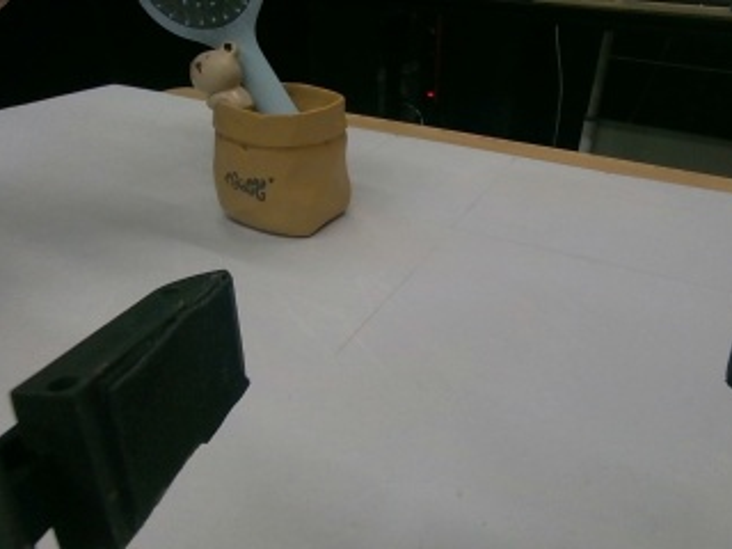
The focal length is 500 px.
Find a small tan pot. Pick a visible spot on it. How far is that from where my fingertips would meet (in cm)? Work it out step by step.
Where the fingertips would meet: at (482, 303), depth ≈ 11.2 cm
Small tan pot: at (280, 152), depth ≈ 27.7 cm
Ahead = object depth - fingertip depth = 27.7 - 11.2 = 16.5 cm
Right of the fingertips ≈ -10.0 cm
Down from the fingertips ≈ -7.5 cm
Distance = √(ahead² + right² + down²) = √(16.5² + (-10.0)² + (-7.5)²) = 20.7 cm
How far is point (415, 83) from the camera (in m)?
1.99
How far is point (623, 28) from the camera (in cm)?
100.7
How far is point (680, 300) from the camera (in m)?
0.26
